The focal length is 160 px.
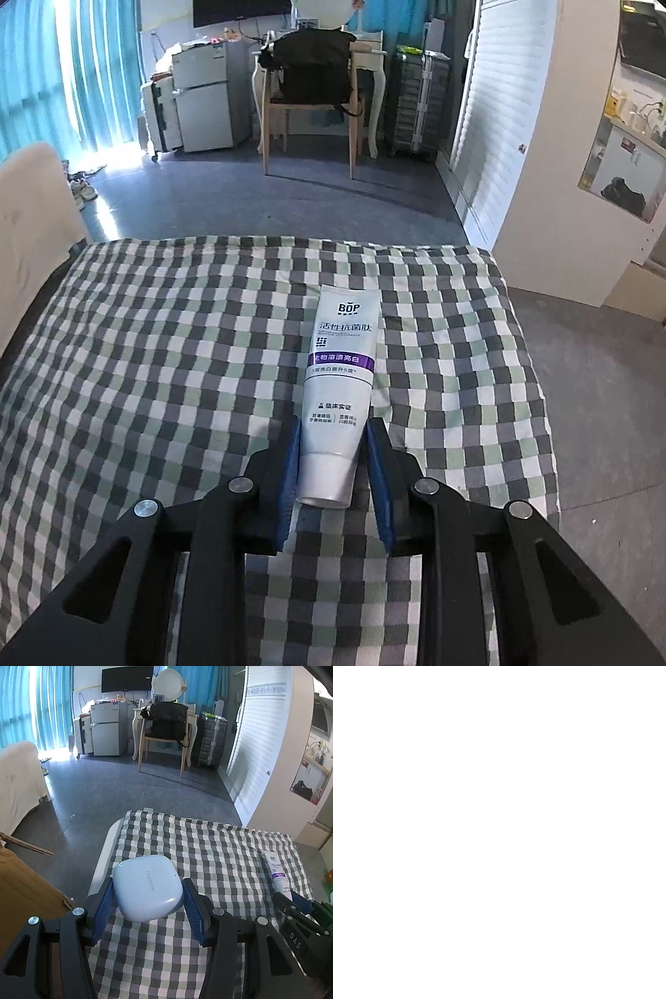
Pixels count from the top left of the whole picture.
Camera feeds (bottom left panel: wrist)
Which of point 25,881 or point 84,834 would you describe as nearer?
point 25,881

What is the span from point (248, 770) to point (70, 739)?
8.659 feet

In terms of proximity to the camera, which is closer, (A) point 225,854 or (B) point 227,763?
(A) point 225,854

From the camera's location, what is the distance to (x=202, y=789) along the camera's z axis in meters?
1.49

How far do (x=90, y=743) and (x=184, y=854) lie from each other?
2.28 m

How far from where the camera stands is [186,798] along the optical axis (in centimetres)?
132.2

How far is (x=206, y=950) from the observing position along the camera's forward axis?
13.2 cm

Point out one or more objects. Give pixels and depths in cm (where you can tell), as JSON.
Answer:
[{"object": "open cardboard box", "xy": [0, 884]}, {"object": "suitcase", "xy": [213, 740], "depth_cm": 164.4}, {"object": "small fridge", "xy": [108, 730], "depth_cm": 165.1}, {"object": "checked cloth", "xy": [210, 845], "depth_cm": 24.1}, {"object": "black bag", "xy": [166, 725], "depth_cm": 118.5}, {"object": "white sheet", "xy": [0, 786]}]

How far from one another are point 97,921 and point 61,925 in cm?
1.9

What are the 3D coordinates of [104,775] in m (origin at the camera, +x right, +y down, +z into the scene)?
(-0.639, -0.616, 1.504)

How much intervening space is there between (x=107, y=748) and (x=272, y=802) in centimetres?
202.2

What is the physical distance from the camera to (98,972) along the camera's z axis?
9.7cm

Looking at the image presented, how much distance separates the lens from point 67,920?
0.186 feet

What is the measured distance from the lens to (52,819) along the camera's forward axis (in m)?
0.97

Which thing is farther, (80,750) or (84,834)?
(80,750)

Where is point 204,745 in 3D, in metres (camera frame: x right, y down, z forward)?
(0.503, -1.073, 1.710)

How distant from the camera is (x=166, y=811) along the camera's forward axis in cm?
116.1

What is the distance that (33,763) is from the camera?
76.1cm
